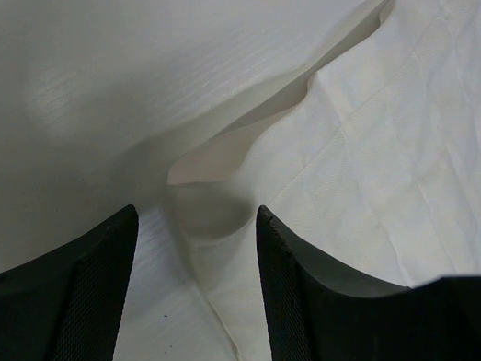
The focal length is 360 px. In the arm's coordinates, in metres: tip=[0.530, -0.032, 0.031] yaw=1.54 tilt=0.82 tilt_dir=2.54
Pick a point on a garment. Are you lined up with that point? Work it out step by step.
Garment: pixel (381, 169)
Where the gripper would land if it went straight down: (179, 202)
Offset right in the picture ≈ 0.143 m
Offset up in the picture ≈ 0.000 m
Picture right, in the arm's axes = (cos(yaw), sin(yaw)) = (cos(1.54), sin(1.54)) = (0.031, 1.000)
Picture up, in the arm's axes = (-sin(yaw), cos(yaw)) = (-1.000, 0.031)
Move = offset right × picture right + offset up × picture up = 0.143 × (0.031, 1.000) + 0.000 × (-1.000, 0.031) = (0.004, 0.143) m
Target = tip + move = (0.530, -0.032) + (0.004, 0.143) = (0.534, 0.111) m
Distance to move = √(0.004² + 0.143²) = 0.143 m
Lined up (within 0.02 m)? 0.143 ≥ 0.02, so no
